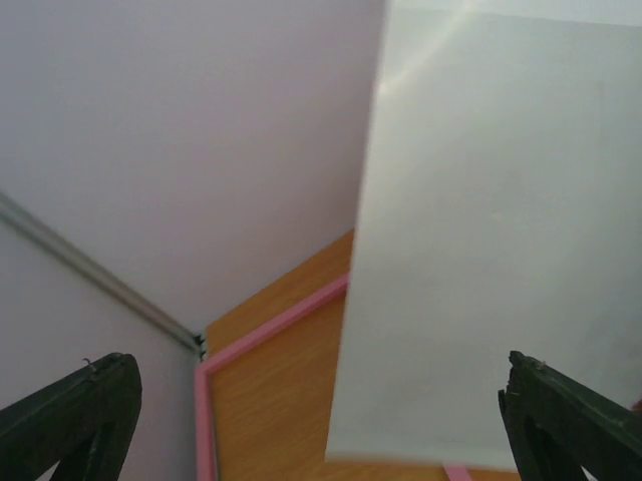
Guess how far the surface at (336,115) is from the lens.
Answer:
0.616 m.
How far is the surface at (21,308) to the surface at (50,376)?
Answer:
0.097 m.
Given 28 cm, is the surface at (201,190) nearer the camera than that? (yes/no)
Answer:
No.
